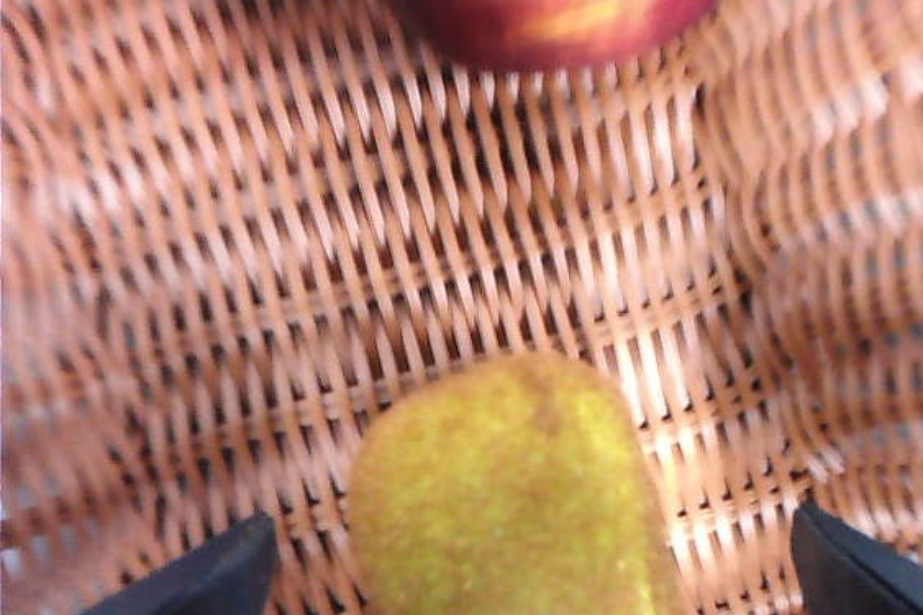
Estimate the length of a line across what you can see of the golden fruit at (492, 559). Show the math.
Physical size ≈ 5.0 cm
Edge pixels: (357, 576), (666, 538)
Size in the image = sqrt((666 - 357)^2 + (576 - 538)^2) = 311 px
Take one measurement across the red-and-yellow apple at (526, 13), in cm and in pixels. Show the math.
Physical size ≈ 5.5 cm
Edge pixels: (397, 13), (704, 13)
Size in the image = 704 - 397 = 307 px
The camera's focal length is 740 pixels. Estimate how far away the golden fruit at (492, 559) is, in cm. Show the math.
Depth = focal length * physical size / size in the image = 740 * 5.0 / 311 = 11.9 cm
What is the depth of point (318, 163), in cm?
15.8
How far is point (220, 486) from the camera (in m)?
0.155
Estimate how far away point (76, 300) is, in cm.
14.6
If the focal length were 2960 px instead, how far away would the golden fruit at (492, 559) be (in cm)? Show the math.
Depth = focal length * physical size / size in the image = 2960 * 5.0 / 311 = 47.6 cm
